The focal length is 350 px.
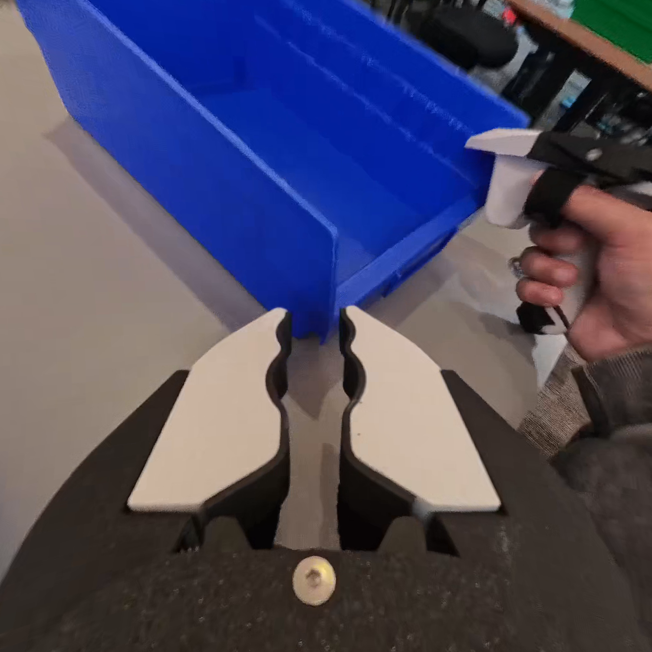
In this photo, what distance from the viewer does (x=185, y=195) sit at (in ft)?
0.69

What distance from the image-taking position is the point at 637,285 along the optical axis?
209 millimetres

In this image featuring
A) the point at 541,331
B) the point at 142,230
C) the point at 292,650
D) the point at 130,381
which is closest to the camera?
the point at 292,650

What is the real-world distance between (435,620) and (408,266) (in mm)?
212

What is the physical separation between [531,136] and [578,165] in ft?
0.11

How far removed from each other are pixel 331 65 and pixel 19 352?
32.3 cm

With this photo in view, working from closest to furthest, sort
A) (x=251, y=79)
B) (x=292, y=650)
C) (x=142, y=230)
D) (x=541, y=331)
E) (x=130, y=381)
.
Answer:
(x=292, y=650) < (x=130, y=381) < (x=142, y=230) < (x=541, y=331) < (x=251, y=79)

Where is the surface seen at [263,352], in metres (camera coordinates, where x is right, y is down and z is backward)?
(-0.018, 0.008, -0.100)

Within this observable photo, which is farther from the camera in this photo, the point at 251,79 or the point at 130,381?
the point at 251,79

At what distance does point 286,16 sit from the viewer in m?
0.32

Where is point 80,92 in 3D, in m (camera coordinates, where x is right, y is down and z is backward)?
(-0.163, -0.154, -0.233)

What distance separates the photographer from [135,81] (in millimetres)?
176

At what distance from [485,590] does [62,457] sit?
0.18 m

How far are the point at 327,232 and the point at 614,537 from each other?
0.703 ft

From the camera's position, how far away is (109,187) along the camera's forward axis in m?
0.25

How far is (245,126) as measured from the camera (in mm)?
331

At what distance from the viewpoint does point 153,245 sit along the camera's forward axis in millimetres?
235

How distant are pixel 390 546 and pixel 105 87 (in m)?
0.27

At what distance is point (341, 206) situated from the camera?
30.7cm

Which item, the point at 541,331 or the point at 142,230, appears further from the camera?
the point at 541,331

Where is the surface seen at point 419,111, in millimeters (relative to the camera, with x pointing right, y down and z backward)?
(75, -171, -287)

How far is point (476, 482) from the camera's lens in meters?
0.07
